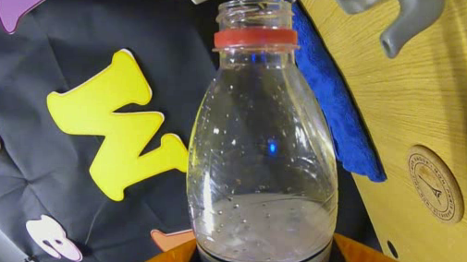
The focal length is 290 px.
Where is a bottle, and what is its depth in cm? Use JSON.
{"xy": [259, 146], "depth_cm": 9.0}
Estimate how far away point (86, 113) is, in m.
0.602
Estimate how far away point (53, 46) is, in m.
0.567
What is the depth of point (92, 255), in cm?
69.8
